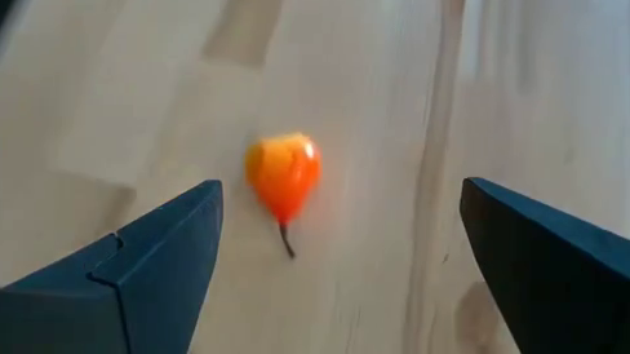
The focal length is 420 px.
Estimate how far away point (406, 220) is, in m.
0.185
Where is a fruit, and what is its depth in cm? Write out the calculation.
Pixel: (283, 176)
Endpoints: (264, 205), (321, 170)
Apparent size = √((321 - 264)² + (205 - 170)²) = 67 px
True size ≈ 2.8 cm
Depth = focal length · true size / apparent size = 420 · 2.8 / 67 = 17.6 cm
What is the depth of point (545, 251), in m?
0.075
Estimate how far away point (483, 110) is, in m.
0.202
